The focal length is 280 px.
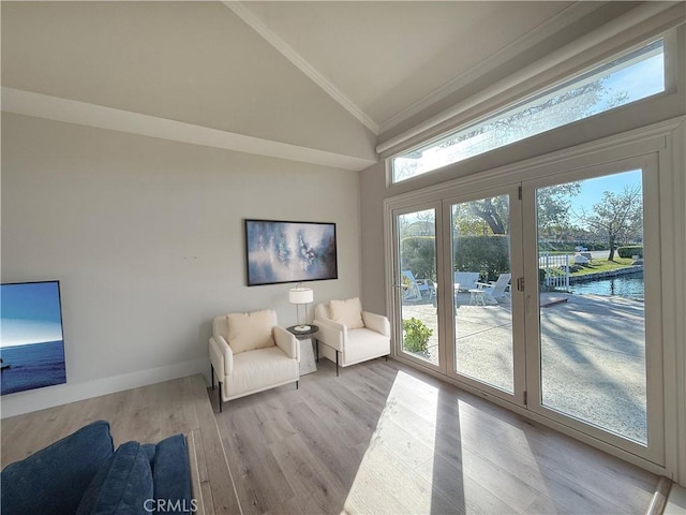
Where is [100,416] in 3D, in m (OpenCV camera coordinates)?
(-2.14, 1.40, 2.47)

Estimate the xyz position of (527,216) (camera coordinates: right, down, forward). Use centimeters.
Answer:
(167, -37, 253)

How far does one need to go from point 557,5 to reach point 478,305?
2.57 metres

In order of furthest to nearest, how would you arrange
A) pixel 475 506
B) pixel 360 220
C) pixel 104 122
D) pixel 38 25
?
1. pixel 360 220
2. pixel 104 122
3. pixel 38 25
4. pixel 475 506

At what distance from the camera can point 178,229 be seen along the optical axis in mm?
3195

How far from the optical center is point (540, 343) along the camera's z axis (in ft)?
8.12

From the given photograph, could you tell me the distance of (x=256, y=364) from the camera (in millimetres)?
2850

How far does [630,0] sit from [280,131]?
2.99 m

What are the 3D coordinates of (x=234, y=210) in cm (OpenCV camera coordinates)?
(-136, -58, 351)

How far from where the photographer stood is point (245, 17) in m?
2.90

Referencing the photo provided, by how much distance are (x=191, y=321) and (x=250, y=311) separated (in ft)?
2.20

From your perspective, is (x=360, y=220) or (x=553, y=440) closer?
(x=553, y=440)

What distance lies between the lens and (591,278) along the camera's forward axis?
223 centimetres

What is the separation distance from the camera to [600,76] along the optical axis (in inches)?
83.3

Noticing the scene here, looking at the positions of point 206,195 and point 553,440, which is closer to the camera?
point 553,440

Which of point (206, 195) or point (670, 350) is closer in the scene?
point (670, 350)

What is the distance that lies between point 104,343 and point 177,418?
120 cm

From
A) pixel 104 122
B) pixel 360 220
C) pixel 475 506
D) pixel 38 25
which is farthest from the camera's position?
pixel 360 220

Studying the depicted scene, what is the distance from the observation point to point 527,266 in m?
2.54

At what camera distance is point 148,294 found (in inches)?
120

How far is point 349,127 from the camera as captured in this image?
381 cm

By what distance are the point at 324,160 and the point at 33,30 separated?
280 cm

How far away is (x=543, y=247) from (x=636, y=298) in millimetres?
683
